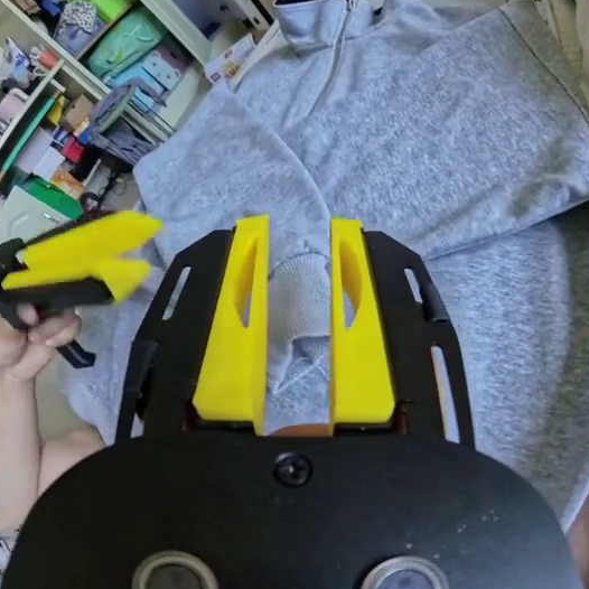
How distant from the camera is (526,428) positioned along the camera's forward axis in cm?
22.4

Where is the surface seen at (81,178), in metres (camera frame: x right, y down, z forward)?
(-2.343, -1.142, 2.824)

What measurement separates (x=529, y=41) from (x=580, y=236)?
30.1 centimetres

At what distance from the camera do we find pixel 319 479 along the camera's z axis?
0.051 metres

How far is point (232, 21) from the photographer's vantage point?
9.324 feet

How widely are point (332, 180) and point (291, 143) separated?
0.129 metres

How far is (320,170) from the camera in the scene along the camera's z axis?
0.433 meters

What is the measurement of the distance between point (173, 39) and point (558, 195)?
387.3 centimetres

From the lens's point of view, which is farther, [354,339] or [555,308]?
[555,308]

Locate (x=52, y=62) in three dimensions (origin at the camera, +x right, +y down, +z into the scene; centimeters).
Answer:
(-220.1, -189.2, 178.0)

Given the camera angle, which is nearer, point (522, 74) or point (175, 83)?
point (522, 74)

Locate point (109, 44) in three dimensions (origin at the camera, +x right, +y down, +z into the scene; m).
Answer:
(-1.850, -2.289, 2.090)

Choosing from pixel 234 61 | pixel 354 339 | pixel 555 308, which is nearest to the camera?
pixel 354 339

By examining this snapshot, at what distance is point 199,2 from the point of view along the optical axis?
2572 mm

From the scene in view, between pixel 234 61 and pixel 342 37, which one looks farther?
pixel 234 61

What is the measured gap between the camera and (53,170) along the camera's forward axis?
2483 mm

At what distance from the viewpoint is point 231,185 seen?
20.65 inches

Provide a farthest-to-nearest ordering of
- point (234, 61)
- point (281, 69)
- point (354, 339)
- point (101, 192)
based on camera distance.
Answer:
point (101, 192)
point (234, 61)
point (281, 69)
point (354, 339)

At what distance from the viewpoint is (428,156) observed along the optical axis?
342 mm

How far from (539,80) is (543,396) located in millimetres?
372

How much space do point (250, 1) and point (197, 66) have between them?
1096 mm

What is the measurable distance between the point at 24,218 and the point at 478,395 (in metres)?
3.307

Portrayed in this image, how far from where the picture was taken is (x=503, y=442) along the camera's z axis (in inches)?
9.19
